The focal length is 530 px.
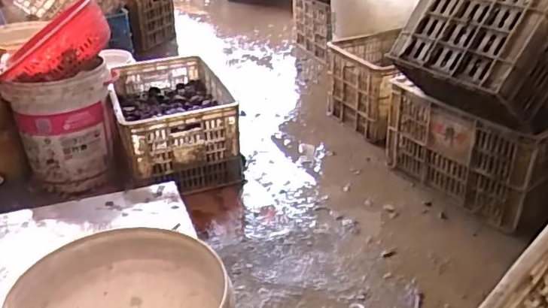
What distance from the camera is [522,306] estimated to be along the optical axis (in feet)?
1.886

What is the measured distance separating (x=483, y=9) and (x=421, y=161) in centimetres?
56.8

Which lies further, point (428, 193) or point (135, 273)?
point (428, 193)

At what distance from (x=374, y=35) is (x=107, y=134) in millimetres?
1084

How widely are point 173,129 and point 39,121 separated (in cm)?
38.9

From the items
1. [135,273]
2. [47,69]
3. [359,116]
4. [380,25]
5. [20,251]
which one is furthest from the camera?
[380,25]

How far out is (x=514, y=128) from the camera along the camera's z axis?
1.366m

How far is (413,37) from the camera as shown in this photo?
4.440ft

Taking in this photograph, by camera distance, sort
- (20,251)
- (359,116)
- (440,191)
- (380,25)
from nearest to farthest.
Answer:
(20,251)
(440,191)
(359,116)
(380,25)

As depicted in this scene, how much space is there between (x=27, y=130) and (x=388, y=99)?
1159 millimetres

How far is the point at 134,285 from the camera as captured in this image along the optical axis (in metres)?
0.900

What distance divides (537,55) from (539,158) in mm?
295

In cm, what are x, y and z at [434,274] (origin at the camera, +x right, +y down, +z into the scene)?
(40.1, 30.1, 133.2)

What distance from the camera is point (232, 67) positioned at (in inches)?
109.91

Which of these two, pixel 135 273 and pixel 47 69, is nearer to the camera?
pixel 135 273

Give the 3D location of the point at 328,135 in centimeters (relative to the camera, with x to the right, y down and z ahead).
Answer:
(21.5, -7.3, 209.9)

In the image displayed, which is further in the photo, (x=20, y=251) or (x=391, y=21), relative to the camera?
(x=391, y=21)

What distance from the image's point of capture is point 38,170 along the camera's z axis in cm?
162.7

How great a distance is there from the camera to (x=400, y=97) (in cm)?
165.9

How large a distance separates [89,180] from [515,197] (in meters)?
1.253

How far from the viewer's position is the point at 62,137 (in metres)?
1.586

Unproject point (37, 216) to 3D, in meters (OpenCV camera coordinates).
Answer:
(-0.586, 0.156, 1.322)

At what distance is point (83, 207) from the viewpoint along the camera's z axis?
53.54 inches
